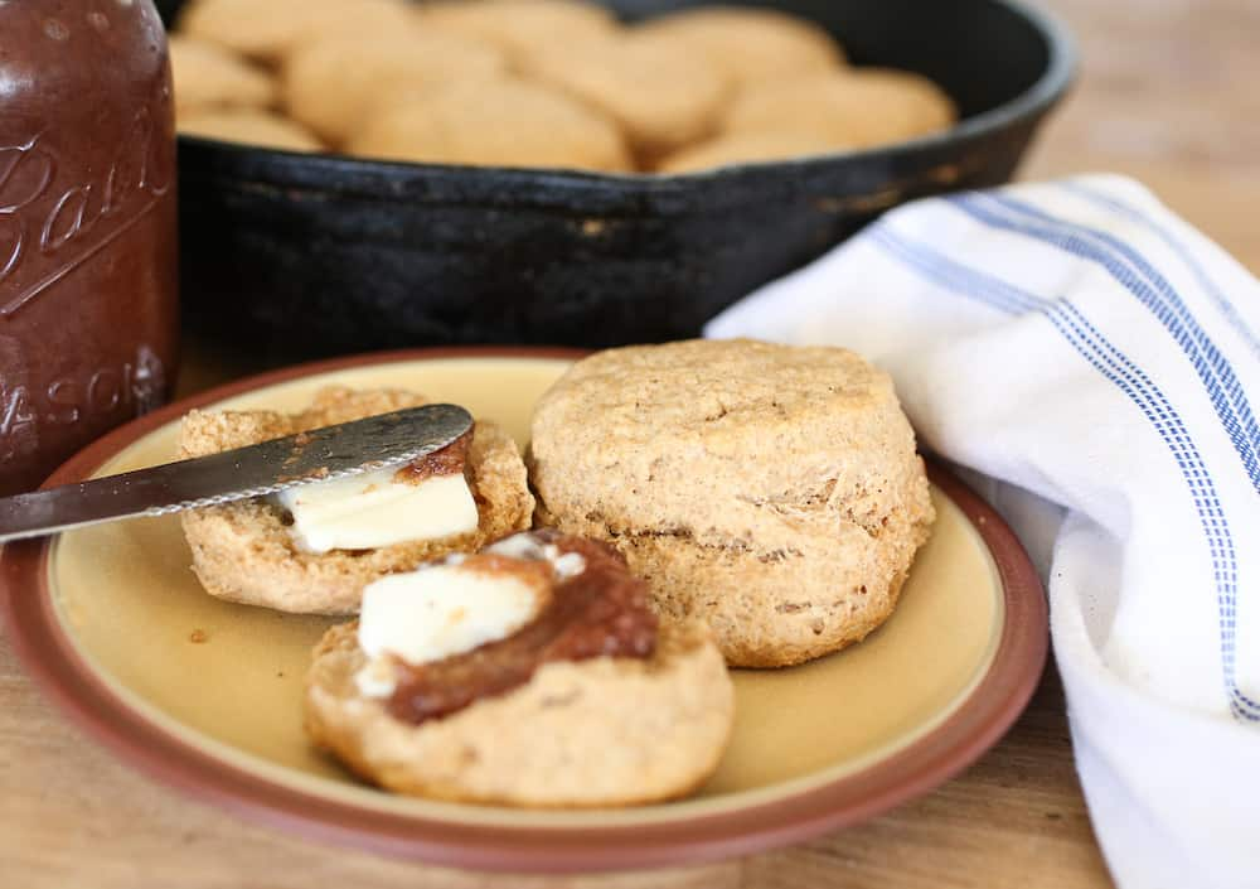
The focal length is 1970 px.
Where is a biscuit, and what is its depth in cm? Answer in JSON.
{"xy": [539, 729], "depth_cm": 30.0}
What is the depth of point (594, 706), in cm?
30.1
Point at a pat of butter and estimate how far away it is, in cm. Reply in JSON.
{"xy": [378, 510], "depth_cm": 35.4}
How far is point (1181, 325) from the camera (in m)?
0.39
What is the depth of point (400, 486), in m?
0.36
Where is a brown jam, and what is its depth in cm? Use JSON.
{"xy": [542, 641], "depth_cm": 31.1}
